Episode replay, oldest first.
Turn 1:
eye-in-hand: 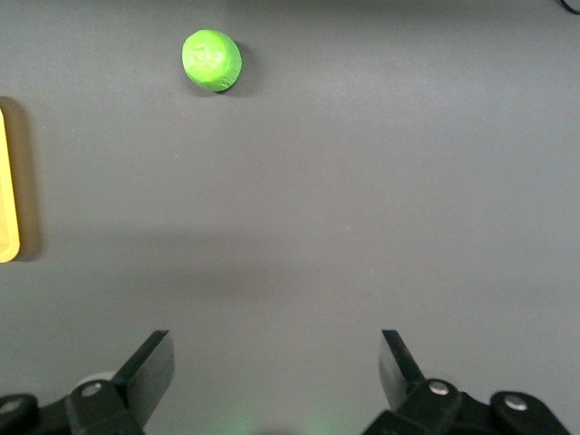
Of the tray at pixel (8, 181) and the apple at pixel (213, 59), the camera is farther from the tray.
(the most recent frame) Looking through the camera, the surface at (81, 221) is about 56.9 cm away.
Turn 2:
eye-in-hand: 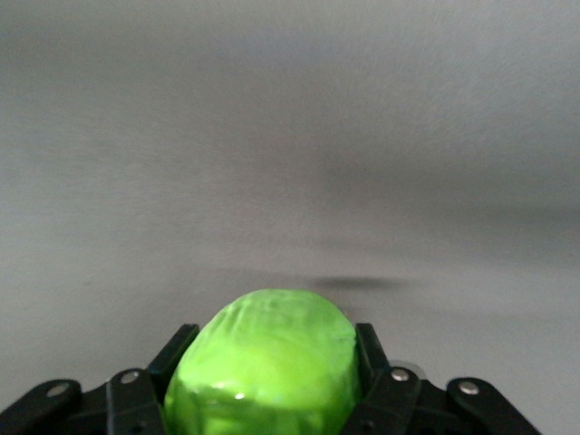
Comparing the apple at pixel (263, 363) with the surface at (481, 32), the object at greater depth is the surface at (481, 32).
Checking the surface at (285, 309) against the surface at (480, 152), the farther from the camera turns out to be the surface at (480, 152).
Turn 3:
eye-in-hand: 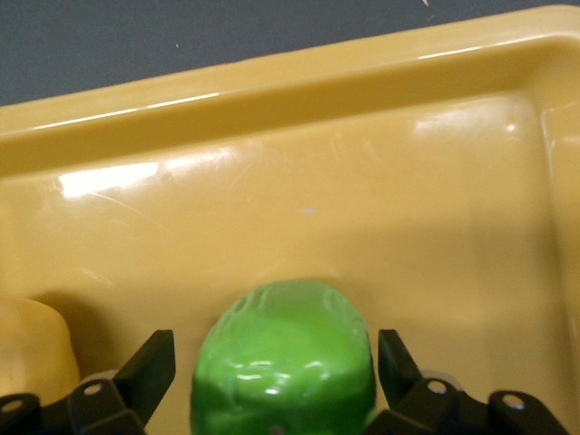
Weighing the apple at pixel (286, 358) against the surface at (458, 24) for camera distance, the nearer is the apple at pixel (286, 358).
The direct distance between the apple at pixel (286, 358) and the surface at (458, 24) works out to 14.6 cm.
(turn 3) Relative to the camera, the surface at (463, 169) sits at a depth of 16.7 cm.
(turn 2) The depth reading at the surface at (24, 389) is 21.9 cm.
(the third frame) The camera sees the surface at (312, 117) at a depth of 16.6 cm.
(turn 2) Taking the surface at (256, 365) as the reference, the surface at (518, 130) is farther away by 8.4 cm.
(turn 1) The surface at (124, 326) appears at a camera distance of 61.1 cm.
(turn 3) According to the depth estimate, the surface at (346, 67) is 14.6 cm from the camera.
